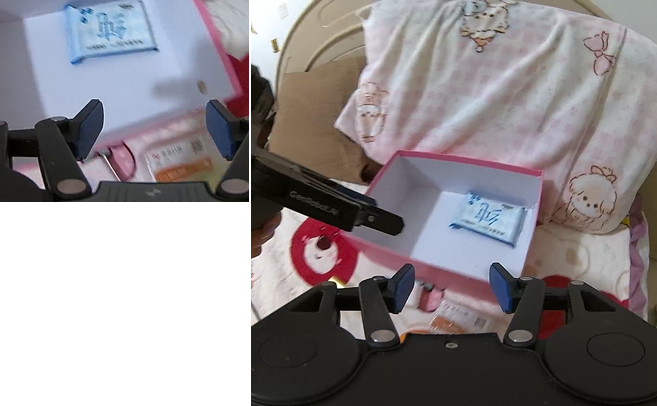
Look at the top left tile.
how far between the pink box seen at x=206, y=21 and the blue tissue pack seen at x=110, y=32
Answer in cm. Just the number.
12.9
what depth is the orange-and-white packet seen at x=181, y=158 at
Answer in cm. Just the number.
35.0
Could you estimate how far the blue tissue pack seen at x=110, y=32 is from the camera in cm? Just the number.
36.8
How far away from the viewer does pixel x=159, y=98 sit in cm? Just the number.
37.2
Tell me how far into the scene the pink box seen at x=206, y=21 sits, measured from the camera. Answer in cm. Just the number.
31.3
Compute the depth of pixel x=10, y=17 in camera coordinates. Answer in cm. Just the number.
33.9
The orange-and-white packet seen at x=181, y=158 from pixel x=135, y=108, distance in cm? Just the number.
8.7
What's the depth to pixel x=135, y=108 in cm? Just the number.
36.3
